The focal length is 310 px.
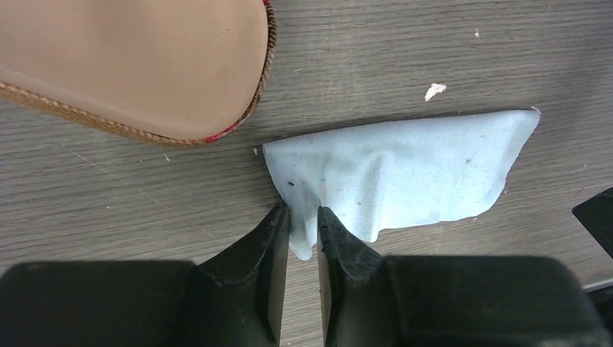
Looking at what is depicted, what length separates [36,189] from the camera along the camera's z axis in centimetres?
11.6

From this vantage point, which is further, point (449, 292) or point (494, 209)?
point (494, 209)

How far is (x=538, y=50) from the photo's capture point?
14.1 cm

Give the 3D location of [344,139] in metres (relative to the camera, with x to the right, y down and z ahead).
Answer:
(0.016, -0.016, 0.135)

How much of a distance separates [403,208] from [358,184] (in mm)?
33

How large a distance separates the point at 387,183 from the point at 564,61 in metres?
0.102

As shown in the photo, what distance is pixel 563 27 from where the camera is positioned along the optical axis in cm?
13.8

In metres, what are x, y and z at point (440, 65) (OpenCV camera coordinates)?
(0.057, -0.047, 0.132)

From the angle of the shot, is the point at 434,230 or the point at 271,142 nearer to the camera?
the point at 271,142

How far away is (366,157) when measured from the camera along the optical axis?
0.469 ft

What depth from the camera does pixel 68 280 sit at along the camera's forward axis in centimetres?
3.3

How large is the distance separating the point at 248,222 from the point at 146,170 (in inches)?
1.99

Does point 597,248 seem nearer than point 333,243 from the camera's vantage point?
No

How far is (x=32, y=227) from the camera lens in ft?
0.404

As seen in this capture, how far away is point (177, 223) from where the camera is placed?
139 millimetres

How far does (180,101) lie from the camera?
7.5cm

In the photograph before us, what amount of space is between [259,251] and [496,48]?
0.132 meters
